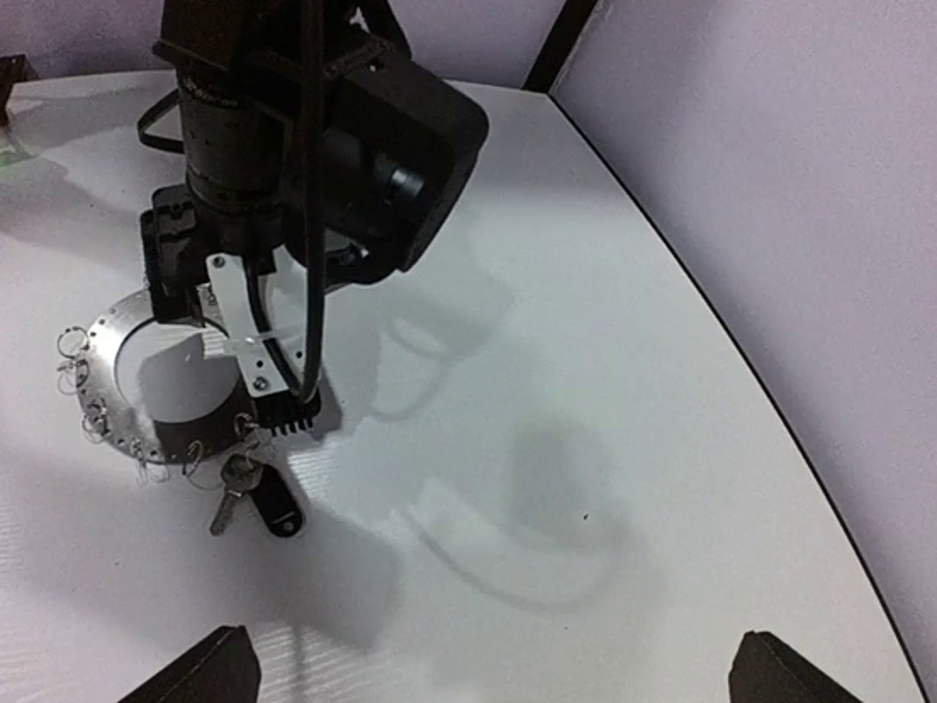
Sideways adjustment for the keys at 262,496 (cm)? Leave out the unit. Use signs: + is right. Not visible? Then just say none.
-13.8
